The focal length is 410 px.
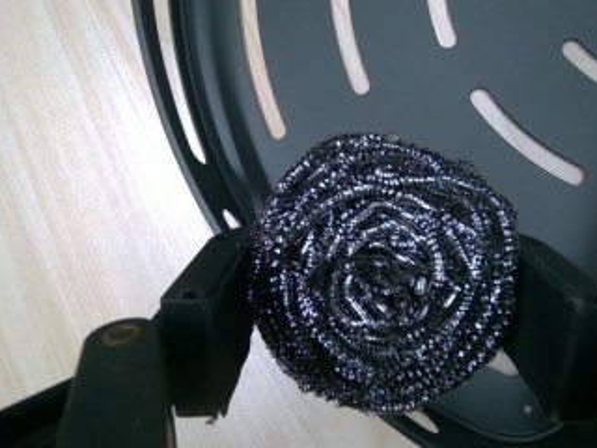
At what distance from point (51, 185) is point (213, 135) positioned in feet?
0.27

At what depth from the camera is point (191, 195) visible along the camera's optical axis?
0.19m

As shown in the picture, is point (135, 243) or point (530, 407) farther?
point (135, 243)

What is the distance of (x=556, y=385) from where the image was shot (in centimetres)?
6.3

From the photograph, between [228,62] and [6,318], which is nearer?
[228,62]

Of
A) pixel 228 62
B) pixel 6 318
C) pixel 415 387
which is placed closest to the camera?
pixel 415 387

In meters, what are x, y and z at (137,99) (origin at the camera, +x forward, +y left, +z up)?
(0.191, 0.073, 0.057)

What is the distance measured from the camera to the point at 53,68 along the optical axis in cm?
19.9

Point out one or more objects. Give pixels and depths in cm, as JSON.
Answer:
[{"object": "shelf", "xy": [403, 64], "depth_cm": 16.8}, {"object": "round steel-wool scouring ball", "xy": [383, 271], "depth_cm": 6.6}]

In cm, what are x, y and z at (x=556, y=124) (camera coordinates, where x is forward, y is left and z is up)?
(15.6, -10.5, 4.1)

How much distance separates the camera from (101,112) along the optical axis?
19.4cm

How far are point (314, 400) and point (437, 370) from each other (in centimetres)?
12.1

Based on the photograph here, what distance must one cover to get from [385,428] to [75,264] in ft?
0.52

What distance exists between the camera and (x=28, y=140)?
0.20 m

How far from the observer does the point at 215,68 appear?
0.595ft

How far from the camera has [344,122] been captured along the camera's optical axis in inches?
6.78

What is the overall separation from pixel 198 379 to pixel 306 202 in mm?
34

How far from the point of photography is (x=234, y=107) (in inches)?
7.10
